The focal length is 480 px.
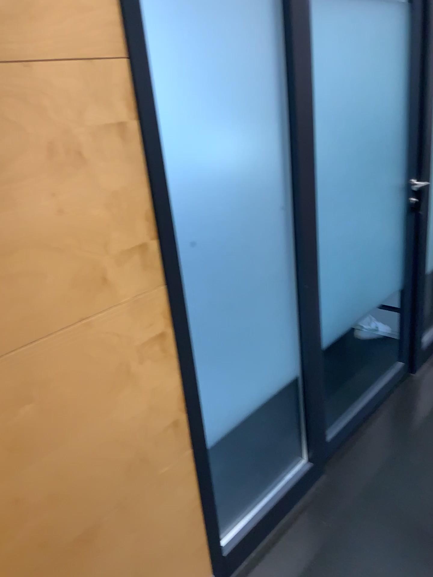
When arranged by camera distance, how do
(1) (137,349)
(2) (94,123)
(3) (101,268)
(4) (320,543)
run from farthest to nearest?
(4) (320,543), (1) (137,349), (3) (101,268), (2) (94,123)

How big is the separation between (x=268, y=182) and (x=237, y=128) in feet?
0.68

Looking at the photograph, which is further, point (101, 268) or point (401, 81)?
point (401, 81)

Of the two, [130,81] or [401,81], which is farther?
[401,81]

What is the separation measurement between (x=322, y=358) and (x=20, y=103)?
141cm

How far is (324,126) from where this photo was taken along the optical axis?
1.60 metres

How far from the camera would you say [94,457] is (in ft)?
3.59

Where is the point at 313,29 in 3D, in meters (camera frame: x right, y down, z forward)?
(0.30, -0.77, 1.46)

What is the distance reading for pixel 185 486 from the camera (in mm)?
1348

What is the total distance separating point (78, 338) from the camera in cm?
101

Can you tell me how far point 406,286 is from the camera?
230cm

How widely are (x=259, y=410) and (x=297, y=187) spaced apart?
115cm

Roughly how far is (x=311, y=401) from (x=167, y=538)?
0.74 meters

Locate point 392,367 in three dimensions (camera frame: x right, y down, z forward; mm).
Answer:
(934, 450, 2529)

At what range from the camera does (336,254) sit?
1.80 metres

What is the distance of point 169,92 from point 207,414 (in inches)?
34.5

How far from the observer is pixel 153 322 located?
45.5 inches

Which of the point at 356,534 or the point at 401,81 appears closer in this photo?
the point at 356,534

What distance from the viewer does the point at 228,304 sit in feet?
4.52

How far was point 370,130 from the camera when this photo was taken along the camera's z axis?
185 centimetres

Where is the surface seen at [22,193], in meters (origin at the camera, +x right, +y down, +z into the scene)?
(-0.35, -0.16, 0.87)

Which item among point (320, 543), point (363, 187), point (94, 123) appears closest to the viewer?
point (94, 123)

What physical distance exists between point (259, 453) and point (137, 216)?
1.44 metres
